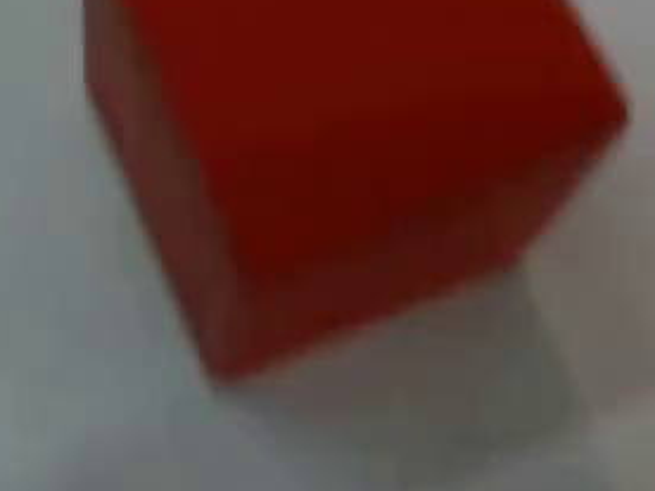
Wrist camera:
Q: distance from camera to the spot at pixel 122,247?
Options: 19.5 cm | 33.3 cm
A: 19.5 cm
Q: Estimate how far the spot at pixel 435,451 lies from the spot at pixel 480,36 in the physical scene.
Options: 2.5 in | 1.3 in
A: 2.5 in
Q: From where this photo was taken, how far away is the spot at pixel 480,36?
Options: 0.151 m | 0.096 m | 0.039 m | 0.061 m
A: 0.151 m
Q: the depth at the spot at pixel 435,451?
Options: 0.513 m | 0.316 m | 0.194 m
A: 0.194 m
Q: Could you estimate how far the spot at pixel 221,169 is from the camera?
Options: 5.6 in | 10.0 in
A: 5.6 in
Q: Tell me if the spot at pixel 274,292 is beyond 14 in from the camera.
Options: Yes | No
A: No
